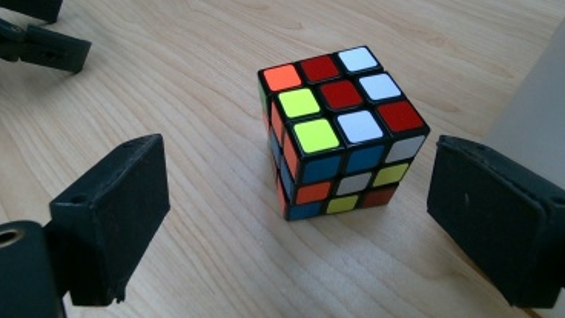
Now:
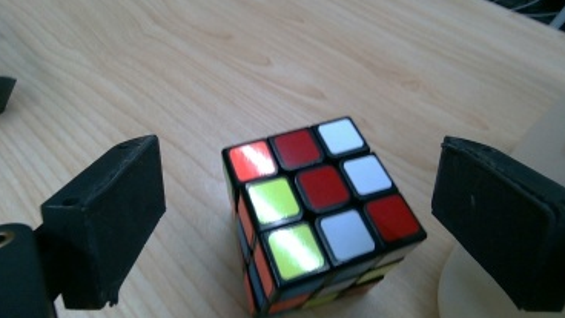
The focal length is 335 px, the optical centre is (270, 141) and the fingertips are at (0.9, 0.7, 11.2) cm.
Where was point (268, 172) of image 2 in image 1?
[296, 84]
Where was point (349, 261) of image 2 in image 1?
[361, 145]
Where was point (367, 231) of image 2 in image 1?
[377, 124]
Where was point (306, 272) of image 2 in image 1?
[324, 149]
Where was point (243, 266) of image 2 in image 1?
[276, 175]
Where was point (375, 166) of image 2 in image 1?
[387, 81]
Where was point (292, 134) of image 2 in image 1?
[316, 59]
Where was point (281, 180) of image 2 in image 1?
[306, 90]
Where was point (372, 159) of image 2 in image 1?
[384, 76]
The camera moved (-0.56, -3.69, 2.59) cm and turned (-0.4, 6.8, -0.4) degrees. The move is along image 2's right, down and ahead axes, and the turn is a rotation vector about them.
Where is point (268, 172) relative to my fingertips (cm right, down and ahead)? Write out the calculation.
Same point in image 1: (296, 84)
Lens distortion: small
Without the rotation = (296, 84) rotated by (0.4, -6.8, 0.4) degrees = (257, 82)
Disparity in y = 82 - 172 = -90 px
Pixels from centre = 82 - 141 = -59 px
Depth = (focal length · move down - pixels from centre · move ahead) / disparity = (335 · (-3.69) - (-59) · 2.59) / (-90) = (-1236.15 - (-152.81)) / (-90) = -1083.34 / (-90) = 12.0 cm
Right of the camera = (x - centre x) · depth / focal length = (268 - 270) · 12.0 / 335 = -0.1 cm
Down from the camera = (y - centre y) · depth / focal length = (172 - 141) · 12.0 / 335 = 1.1 cm
From the fingertips = (right, down, depth) - fingertips = (-0.1, 1.1, 12.0) - (0.9, 0.7, 11.2) = (-1.0, 0.4, 0.8) cm
Between the fingers? maybe
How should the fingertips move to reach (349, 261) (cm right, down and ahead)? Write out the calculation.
Same point in image 1: (361, 145)
Lens distortion: small
Without the rotation = (361, 145) rotated by (0.4, -6.8, 0.4) degrees = (319, 143)
Disparity in y = 143 - 261 = -118 px
Pixels from centre = 143 - 141 = 2 px
Depth = (focal length · move down - pixels from centre · move ahead) / disparity = (335 · (-3.69) - 2 · 2.59) / (-118) = (-1236.15 - 5.18) / (-118) = -1241.33 / (-118) = 10.5 cm
Right of the camera = (x - centre x) · depth / focal length = (349 - 270) · 10.5 / 335 = 2.5 cm
Down from the camera = (y - centre y) · depth / focal length = (261 - 141) · 10.5 / 335 = 3.8 cm
From the fingertips = (right, down, depth) - fingertips = (2.5, 3.8, 10.5) - (0.9, 0.7, 11.2) = (1.6, 3.1, -0.7) cm
Between the fingers? no
